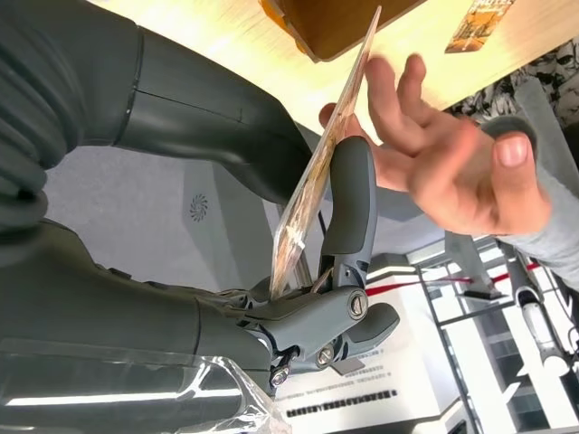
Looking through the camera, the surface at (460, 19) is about 45.1 centimeters away.
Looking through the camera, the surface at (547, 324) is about 158.9 centimeters away.
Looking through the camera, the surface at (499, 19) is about 46.3 centimeters away.
